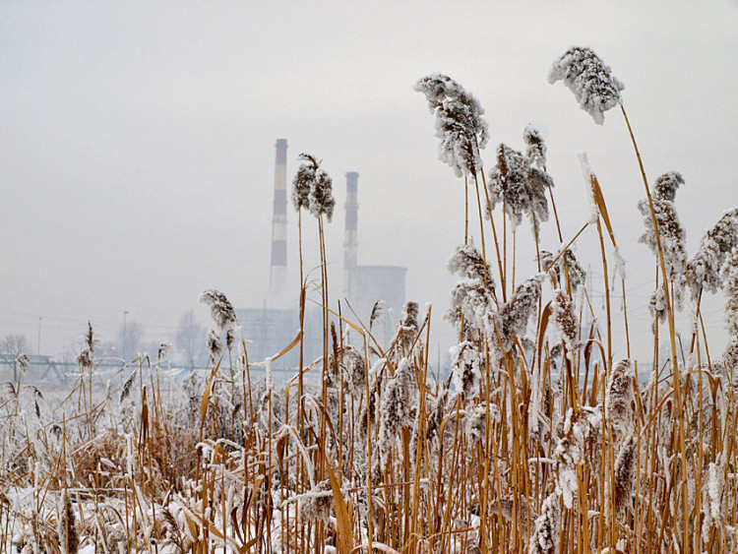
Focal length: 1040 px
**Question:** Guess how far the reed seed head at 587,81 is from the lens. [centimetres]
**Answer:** 230.3 centimetres, roughly.

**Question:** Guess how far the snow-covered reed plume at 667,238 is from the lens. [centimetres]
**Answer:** 231.1 centimetres, roughly.

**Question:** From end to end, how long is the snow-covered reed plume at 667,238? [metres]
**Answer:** About 0.315 metres.

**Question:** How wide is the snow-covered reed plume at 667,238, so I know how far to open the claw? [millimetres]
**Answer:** Around 101 millimetres across.

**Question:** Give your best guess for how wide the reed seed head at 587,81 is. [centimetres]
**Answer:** About 9.9 centimetres.

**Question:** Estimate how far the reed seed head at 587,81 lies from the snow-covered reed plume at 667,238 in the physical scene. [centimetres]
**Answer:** Looks like 39.1 centimetres.

